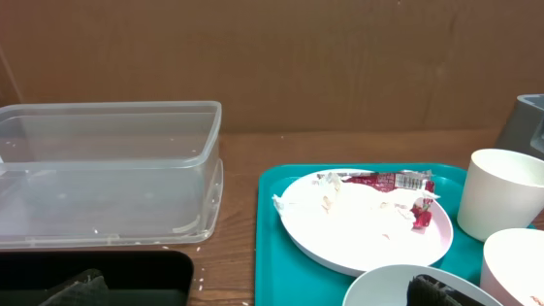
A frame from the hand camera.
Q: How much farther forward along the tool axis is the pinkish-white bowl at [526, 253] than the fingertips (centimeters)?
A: 15.2 centimeters.
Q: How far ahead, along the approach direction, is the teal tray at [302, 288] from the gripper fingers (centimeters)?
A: 14.8 centimeters.
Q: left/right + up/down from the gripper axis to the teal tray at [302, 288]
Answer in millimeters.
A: Right by 41 millimeters; down by 152 millimeters.
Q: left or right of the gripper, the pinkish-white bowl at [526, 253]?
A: Right.
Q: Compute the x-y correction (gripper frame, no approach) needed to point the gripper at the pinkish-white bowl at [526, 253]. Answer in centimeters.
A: Right by 24.1 centimeters; down by 11.4 centimeters.
